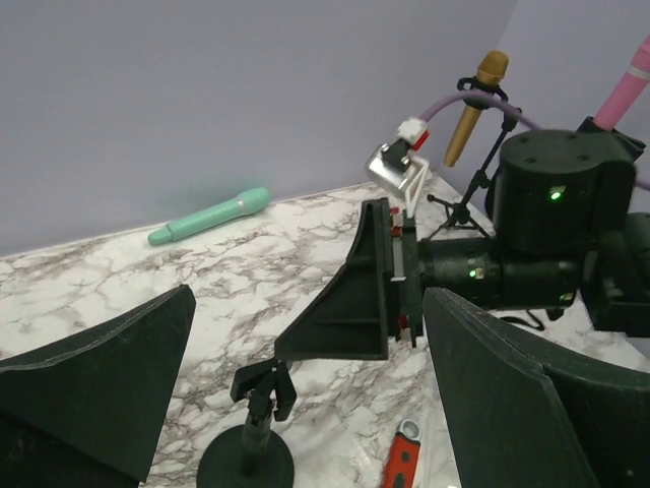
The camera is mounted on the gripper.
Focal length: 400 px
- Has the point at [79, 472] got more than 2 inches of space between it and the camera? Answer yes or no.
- yes
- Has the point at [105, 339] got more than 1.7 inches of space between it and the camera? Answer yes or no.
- yes
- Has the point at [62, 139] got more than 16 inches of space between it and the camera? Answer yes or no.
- yes
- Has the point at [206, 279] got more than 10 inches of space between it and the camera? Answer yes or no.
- yes
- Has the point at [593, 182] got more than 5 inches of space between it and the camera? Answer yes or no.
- yes
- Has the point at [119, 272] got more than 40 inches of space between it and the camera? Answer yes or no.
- no
